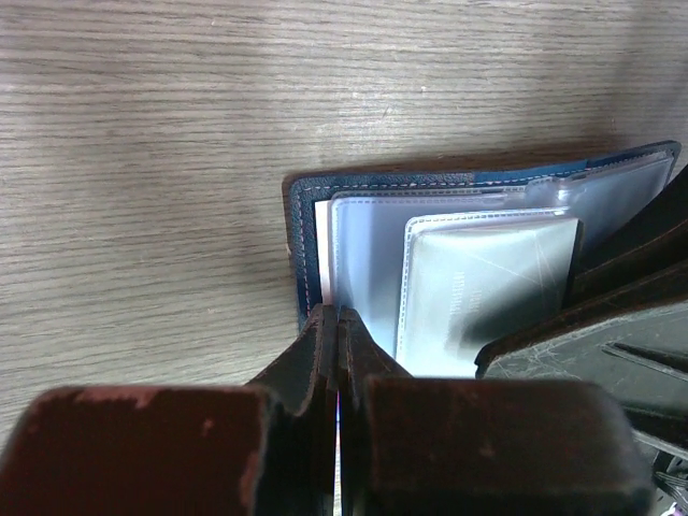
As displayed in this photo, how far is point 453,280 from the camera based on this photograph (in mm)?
144

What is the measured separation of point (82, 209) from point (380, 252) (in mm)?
89

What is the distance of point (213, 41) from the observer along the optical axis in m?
0.107

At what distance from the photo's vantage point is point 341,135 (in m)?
0.129

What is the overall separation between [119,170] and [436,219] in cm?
9.6

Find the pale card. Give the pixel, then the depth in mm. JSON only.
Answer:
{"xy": [485, 286], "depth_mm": 144}

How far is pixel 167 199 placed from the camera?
0.120 meters

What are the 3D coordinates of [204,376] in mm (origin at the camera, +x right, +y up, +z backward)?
(-50, -41, -149)

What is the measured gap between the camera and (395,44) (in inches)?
4.84

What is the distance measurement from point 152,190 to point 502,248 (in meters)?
0.109

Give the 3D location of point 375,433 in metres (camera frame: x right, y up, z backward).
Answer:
(0.002, -0.014, -0.033)

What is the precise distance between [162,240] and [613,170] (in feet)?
0.528

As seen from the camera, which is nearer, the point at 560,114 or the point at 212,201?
the point at 212,201

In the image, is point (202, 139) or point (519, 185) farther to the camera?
point (519, 185)

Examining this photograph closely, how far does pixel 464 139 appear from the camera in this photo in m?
0.144

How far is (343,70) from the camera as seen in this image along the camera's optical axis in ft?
0.397

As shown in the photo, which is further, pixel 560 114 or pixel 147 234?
pixel 560 114

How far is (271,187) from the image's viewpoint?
12.9cm
